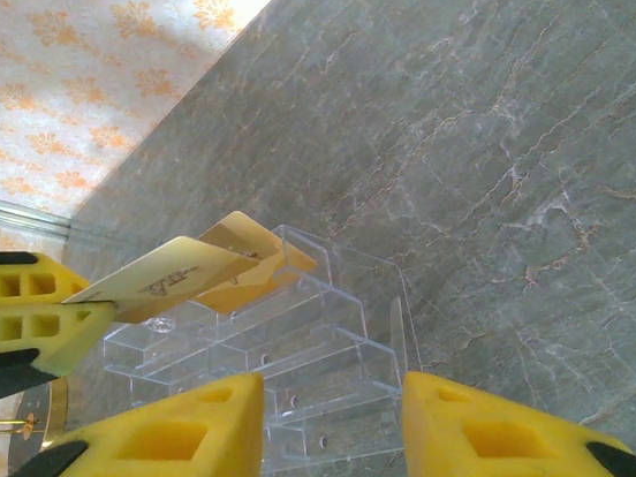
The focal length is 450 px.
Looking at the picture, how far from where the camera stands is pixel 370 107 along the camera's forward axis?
340mm

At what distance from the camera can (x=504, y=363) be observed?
0.224m

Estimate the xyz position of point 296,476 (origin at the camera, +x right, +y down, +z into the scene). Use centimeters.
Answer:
(-1.4, 15.7, 30.2)

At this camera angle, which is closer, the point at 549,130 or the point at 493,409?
the point at 493,409

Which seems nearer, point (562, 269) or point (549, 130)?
point (562, 269)

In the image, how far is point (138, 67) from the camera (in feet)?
1.897

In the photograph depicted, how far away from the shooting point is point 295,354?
0.921 ft

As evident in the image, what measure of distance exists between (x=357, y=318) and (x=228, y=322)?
8.1cm

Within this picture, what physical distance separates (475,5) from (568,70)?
3.62 inches

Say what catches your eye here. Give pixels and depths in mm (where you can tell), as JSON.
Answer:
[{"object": "clear slotted tray", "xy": [305, 355]}, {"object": "pale gold credit card", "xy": [161, 277], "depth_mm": 212}]

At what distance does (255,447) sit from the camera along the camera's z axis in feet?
0.276

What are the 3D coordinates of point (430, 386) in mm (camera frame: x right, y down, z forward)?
(21, 27, 83)

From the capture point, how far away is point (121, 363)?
0.330 m

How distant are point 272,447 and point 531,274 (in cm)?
21.5

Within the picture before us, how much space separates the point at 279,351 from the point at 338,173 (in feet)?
0.468

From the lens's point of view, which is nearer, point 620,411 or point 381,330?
point 620,411

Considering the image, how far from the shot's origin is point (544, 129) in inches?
9.36

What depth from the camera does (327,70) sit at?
1.282 ft
